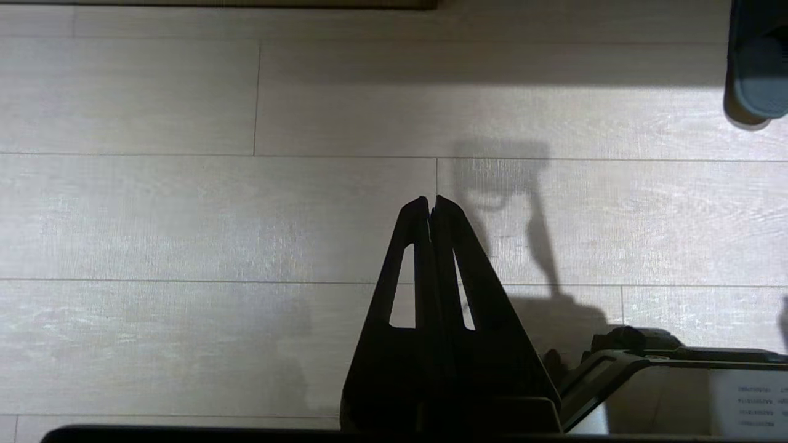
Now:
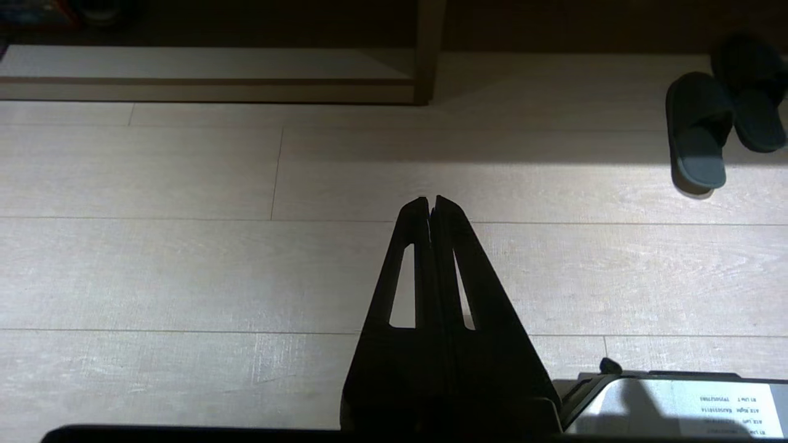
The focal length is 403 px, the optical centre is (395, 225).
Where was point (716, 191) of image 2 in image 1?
[773, 120]
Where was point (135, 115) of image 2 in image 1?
[79, 22]
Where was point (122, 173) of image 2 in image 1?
[75, 99]
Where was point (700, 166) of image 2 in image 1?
[762, 90]
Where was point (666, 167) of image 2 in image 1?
[719, 91]
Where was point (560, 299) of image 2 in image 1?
[578, 246]
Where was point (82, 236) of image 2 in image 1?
[41, 175]
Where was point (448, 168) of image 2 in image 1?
[459, 91]
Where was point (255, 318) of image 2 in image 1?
[244, 266]
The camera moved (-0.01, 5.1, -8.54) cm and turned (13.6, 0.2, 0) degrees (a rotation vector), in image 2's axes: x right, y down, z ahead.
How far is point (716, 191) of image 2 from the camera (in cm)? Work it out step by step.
In image 1: (773, 120)
Lens distortion: small
Without the rotation = (773, 120) rotated by (-13.6, -0.2, 0) degrees = (758, 218)
Disparity in x = 758 − 716 = 42 px
Pixels from centre = 758 − 395 = 363 px
Depth = (focal length × move right − pixels from centre × move ahead) ÷ disparity = (403 × (-0.01) − 363 × (-8.54)) ÷ 42 = (-4.03 − (-3100.02)) ÷ 42 = 3095.99 ÷ 42 = 73.7 cm
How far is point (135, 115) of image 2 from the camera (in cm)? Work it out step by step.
In image 1: (79, 22)
Lens distortion: small
Without the rotation = (79, 22) rotated by (-13.6, -0.2, 0) degrees = (103, 131)
Disparity in x = 103 − 135 = -32 px
Pixels from centre = 103 − 395 = -292 px
Depth = (focal length × move right − pixels from centre × move ahead) ÷ disparity = (403 × (-0.01) − (-292) × (-8.54)) ÷ (-32) = (-4.03 − 2493.68) ÷ (-32) = -2497.71 ÷ (-32) = 78.1 cm
